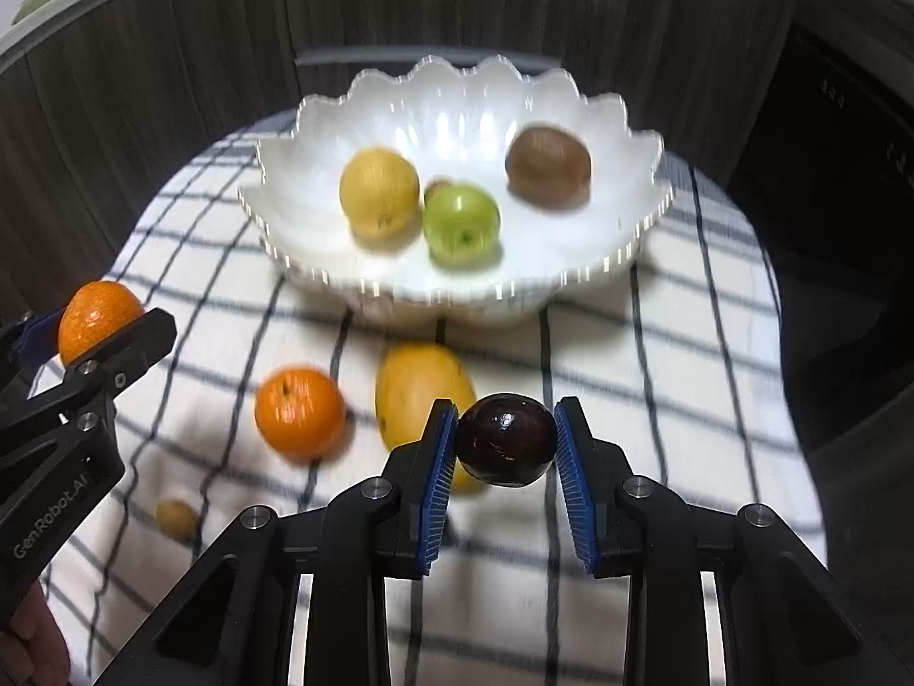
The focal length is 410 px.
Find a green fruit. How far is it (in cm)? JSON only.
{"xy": [459, 212], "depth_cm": 23.1}
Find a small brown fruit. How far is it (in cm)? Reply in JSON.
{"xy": [548, 164], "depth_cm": 26.6}
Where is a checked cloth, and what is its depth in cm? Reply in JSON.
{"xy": [666, 353], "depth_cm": 23.3}
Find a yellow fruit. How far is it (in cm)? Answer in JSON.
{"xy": [378, 182], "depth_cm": 23.4}
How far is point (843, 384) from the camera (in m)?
0.364
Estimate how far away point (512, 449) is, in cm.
10.2
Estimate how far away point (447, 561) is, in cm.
15.7
